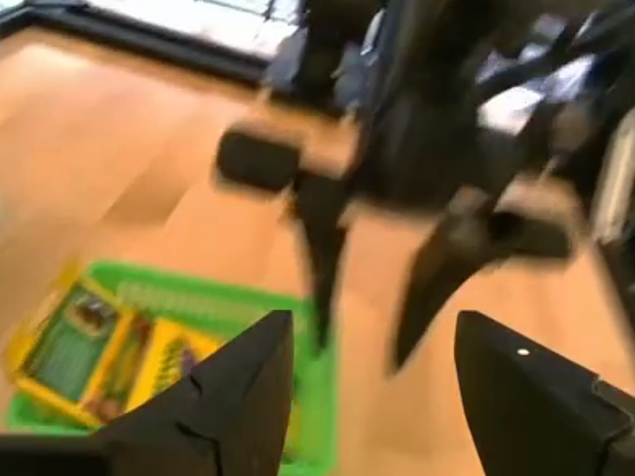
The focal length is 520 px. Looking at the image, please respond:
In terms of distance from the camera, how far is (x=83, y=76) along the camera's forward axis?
592 mm

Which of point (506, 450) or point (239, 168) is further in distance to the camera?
point (239, 168)

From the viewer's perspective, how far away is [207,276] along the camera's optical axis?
40.7 centimetres

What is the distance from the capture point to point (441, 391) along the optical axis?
0.376 meters

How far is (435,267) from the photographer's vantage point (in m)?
0.268

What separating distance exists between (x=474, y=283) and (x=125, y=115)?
393 mm

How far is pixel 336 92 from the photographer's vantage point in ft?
2.136

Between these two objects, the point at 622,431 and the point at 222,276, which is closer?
the point at 622,431

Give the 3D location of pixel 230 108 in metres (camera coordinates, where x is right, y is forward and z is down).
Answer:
(-0.103, 0.619, -0.152)

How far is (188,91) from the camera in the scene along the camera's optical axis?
626 millimetres

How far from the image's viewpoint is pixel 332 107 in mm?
649

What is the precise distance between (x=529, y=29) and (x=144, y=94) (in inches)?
19.49

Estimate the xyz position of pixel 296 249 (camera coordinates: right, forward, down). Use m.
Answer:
(-0.018, 0.457, 0.010)

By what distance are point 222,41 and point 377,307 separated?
18.44 inches

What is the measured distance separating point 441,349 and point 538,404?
34.7 centimetres

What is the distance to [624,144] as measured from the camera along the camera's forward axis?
59.9 cm

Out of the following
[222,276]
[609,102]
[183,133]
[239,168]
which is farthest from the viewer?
[609,102]

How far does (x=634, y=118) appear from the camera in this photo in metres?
0.601

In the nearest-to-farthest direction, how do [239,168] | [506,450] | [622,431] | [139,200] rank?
1. [622,431]
2. [506,450]
3. [239,168]
4. [139,200]

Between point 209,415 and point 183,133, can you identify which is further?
point 183,133

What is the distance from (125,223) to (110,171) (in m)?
0.072

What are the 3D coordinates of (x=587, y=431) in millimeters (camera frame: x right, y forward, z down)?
(32, 61, 23)

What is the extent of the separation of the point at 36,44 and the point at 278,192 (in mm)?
538
